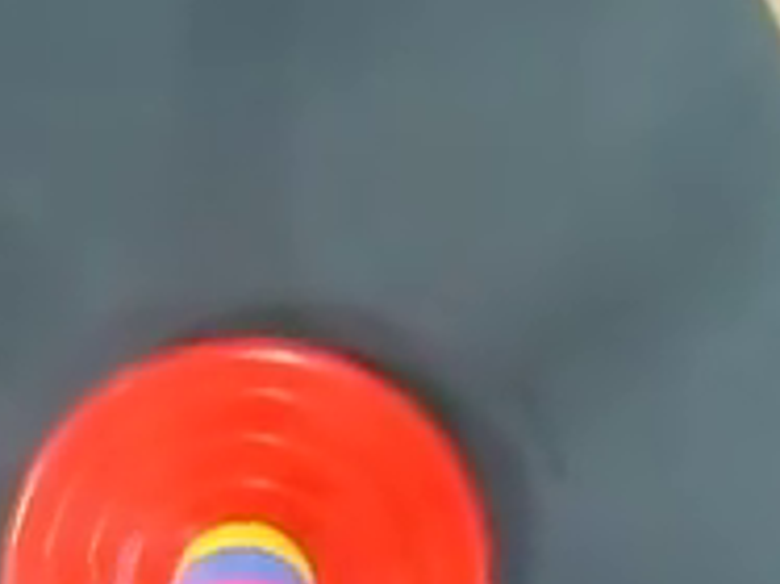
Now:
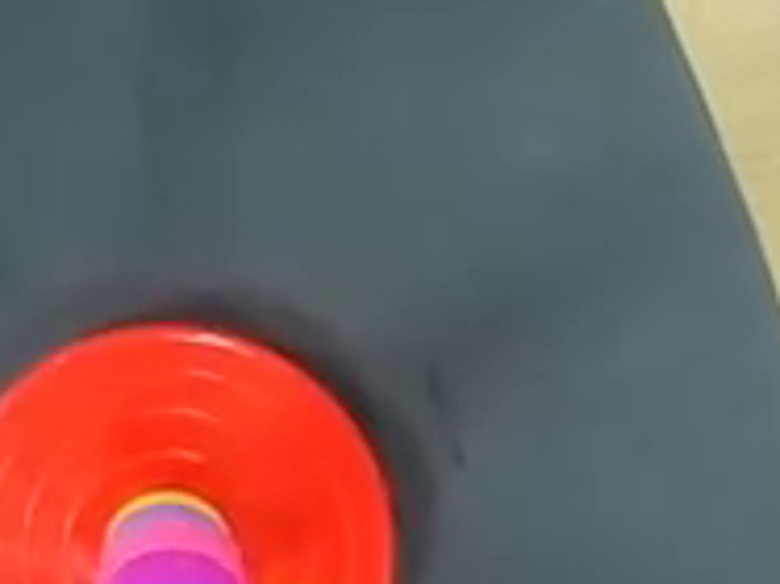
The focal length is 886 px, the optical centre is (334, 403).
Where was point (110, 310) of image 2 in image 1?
[166, 330]
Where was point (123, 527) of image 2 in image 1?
[194, 560]
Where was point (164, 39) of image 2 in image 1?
[202, 32]
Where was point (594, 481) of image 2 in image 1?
[698, 480]
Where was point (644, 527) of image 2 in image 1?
[753, 526]
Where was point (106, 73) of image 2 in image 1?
[142, 74]
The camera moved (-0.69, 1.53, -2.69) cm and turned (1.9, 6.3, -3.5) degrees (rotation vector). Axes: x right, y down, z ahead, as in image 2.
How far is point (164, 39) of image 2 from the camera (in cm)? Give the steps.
In image 1: (202, 32)
Lens distortion: too large to triangulate
Depth by eye ≈ 34.4 cm
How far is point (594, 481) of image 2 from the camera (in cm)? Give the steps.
In image 1: (698, 480)
Lens distortion: too large to triangulate
Depth by eye ≈ 36.3 cm
